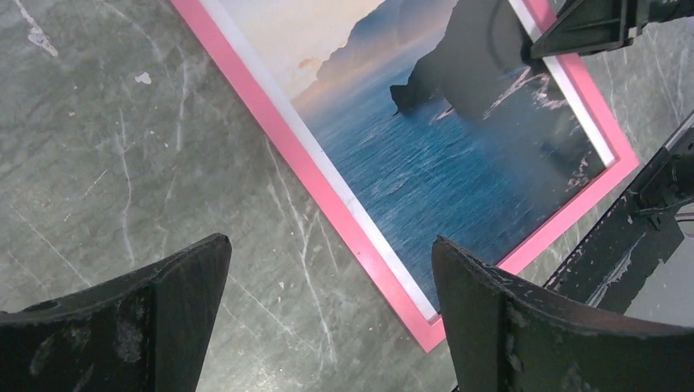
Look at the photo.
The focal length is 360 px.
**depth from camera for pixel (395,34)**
Estimated at 36.8 centimetres.

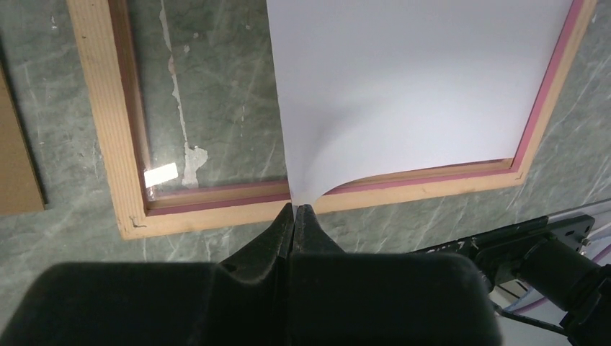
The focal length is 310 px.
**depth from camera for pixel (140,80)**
Estimated at 16.9 centimetres.

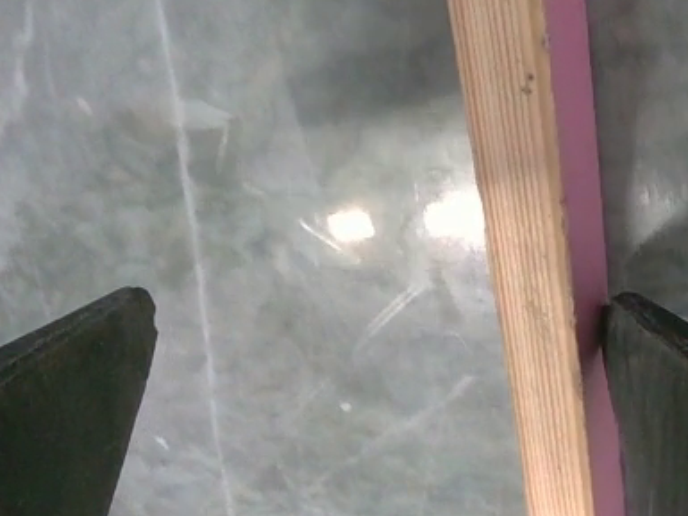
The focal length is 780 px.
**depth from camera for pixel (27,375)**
Estimated at 10.5 centimetres.

